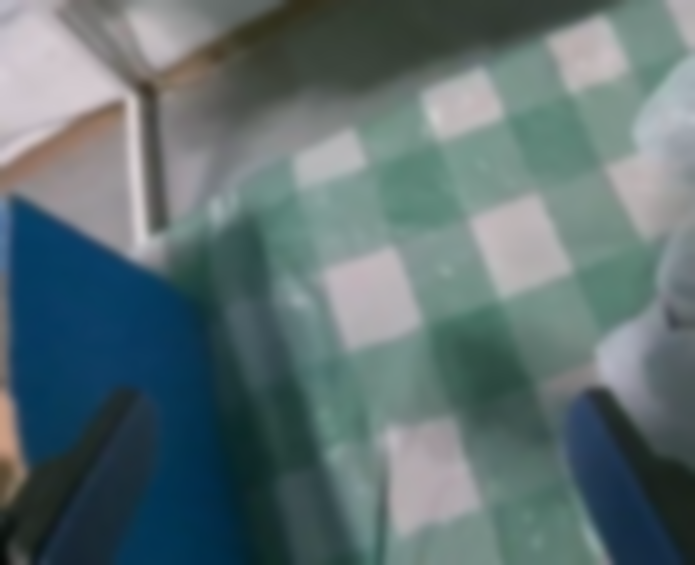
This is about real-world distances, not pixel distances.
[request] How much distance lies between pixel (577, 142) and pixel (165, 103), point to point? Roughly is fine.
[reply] 76 cm
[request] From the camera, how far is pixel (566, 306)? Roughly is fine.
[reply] 22 cm
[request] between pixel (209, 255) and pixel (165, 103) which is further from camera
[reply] Pixel (165, 103)
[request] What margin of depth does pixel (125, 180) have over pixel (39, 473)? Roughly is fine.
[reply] 76 cm
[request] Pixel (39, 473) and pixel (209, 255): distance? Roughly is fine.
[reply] 19 cm
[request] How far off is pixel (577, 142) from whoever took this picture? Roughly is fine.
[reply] 24 cm
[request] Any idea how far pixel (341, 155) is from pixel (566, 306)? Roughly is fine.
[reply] 11 cm
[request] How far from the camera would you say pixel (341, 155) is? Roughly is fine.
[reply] 26 cm
